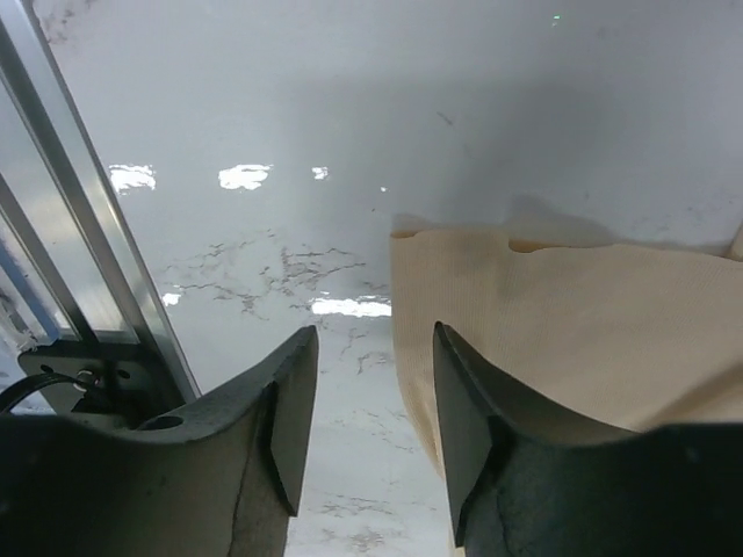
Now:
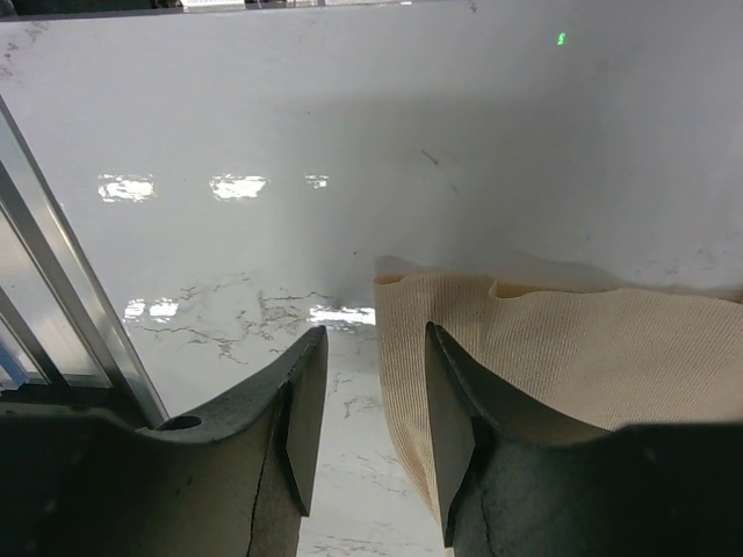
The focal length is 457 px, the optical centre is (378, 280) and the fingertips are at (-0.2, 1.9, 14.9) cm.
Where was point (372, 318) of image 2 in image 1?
[388, 273]
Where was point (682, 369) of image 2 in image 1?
[673, 323]
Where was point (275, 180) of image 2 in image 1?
[296, 146]
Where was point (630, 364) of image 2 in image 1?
[627, 318]
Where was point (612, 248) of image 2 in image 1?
[610, 205]
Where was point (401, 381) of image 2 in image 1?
[412, 336]
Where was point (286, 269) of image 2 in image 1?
[308, 226]
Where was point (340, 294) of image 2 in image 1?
[358, 250]
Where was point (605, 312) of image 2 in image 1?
[604, 267]
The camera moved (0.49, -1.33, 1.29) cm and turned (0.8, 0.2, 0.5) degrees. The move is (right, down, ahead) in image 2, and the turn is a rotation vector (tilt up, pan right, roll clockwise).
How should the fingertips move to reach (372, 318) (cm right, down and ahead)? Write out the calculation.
In image 1: (388, 273)
Lens distortion: small
Corrected for the turn = (388, 273) rotated by (-0.8, -0.2, -0.5) degrees = (386, 279)
Disparity in y = 279 - 318 = -39 px
Pixels from centre = 279 - 280 = -1 px
Depth = (focal length * move down - pixels from centre * move ahead) / disparity = (457 * (-1.33) - (-1) * 1.29) / (-39) = (-607.81 - (-1.29)) / (-39) = -606.52 / (-39) = 15.6 cm
Right of the camera = (x - centre x) * depth / focal length = (372 - 378) * 15.6 / 457 = -0.2 cm
Down from the camera = (y - centre y) * depth / focal length = (318 - 280) * 15.6 / 457 = 1.3 cm
From the fingertips = (right, down, depth) - fingertips = (-0.2, 1.3, 15.6) - (-0.2, 1.9, 14.9) = (0.0, -0.6, 0.7) cm
Is that point where the fingertips would close? maybe
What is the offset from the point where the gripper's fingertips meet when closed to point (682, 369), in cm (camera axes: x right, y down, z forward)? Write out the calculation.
In image 1: (673, 323)
Lens distortion: small
Corrected for the turn = (673, 323) rotated by (-0.8, -0.2, -0.5) degrees = (672, 327)
Disparity in y = 327 - 369 = -42 px
Pixels from centre = 327 - 280 = 47 px
Depth = (focal length * move down - pixels from centre * move ahead) / disparity = (457 * (-1.33) - 47 * 1.29) / (-42) = (-607.81 - 60.63) / (-42) = -668.44 / (-42) = 15.9 cm
Right of the camera ~ 10.7 cm
Down from the camera ~ 3.2 cm
From the fingertips = (right, down, depth) - fingertips = (10.7, 3.2, 15.9) - (-0.2, 1.9, 14.9) = (10.9, 1.3, 1.0) cm
Is that point where the fingertips would close? no
